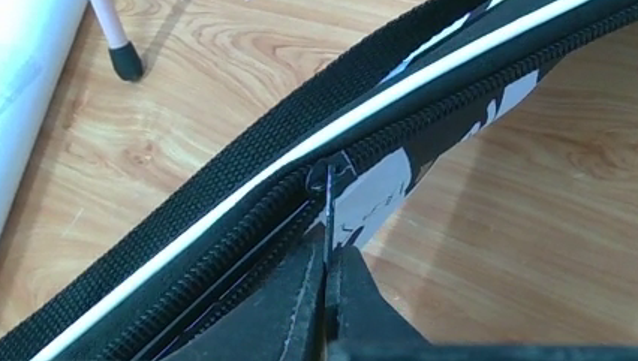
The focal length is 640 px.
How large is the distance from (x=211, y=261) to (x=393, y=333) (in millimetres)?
56

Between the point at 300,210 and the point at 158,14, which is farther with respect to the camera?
the point at 158,14

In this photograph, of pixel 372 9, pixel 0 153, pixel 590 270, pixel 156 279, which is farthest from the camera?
pixel 0 153

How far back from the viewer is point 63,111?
501 millimetres

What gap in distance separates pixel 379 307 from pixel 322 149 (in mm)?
47

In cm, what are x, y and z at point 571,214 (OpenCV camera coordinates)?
(12.3, 1.7, 30.5)

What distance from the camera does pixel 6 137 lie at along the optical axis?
454 mm

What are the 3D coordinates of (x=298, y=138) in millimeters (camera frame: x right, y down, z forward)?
(-4, -9, 141)

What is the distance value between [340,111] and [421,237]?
0.20 meters

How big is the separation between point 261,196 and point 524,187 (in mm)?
220

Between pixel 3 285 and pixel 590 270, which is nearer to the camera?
pixel 590 270

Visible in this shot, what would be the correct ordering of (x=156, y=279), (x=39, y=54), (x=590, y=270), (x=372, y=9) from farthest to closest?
(x=39, y=54), (x=372, y=9), (x=590, y=270), (x=156, y=279)

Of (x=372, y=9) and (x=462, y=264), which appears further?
(x=372, y=9)

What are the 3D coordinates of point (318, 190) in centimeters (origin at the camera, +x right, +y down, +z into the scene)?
(0.0, 0.2, 13.6)

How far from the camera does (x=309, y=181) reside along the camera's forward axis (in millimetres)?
135

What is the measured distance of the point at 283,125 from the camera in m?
0.14

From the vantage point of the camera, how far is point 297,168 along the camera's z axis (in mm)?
136

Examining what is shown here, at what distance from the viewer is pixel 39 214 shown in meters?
0.47

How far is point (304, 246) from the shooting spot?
0.14 m

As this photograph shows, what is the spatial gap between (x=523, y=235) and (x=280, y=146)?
0.673 feet

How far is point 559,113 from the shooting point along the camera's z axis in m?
0.33

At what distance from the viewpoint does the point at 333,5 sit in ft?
1.40
